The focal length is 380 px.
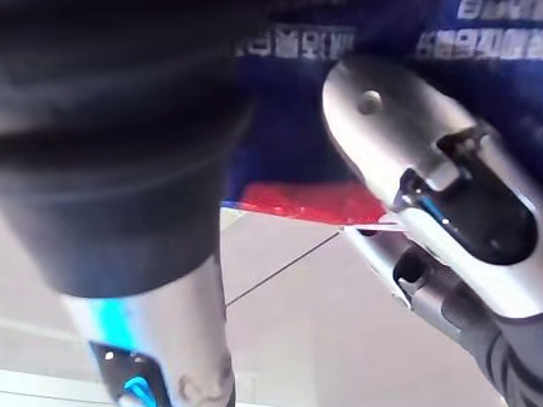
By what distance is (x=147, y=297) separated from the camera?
2.43 inches

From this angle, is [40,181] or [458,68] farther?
[458,68]

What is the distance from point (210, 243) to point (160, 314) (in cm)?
1.4

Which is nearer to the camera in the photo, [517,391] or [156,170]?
[156,170]

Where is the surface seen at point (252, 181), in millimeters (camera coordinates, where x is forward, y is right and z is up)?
(101, -5, 6)

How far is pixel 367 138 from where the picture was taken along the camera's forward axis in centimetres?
7.6

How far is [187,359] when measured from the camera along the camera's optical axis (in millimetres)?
70

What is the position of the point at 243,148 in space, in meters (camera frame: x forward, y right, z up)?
(0.097, -0.007, 0.014)

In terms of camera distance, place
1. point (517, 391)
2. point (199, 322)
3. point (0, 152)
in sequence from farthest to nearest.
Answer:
1. point (517, 391)
2. point (199, 322)
3. point (0, 152)

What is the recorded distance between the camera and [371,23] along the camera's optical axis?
3.00 inches

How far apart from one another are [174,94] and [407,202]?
50mm

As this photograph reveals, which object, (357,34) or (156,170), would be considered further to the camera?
(357,34)

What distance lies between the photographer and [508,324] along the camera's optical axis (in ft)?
0.28

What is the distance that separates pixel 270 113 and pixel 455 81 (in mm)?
42

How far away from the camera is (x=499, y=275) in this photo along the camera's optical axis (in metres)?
0.08

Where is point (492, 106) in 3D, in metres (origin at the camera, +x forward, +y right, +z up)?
(0.084, 0.050, 0.022)

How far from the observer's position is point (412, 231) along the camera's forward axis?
0.09 m

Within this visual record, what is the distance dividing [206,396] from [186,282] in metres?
0.03

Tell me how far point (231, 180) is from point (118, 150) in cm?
5.1

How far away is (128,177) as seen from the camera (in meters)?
0.05

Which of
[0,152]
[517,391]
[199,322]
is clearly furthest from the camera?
[517,391]

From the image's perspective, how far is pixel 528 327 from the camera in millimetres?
83
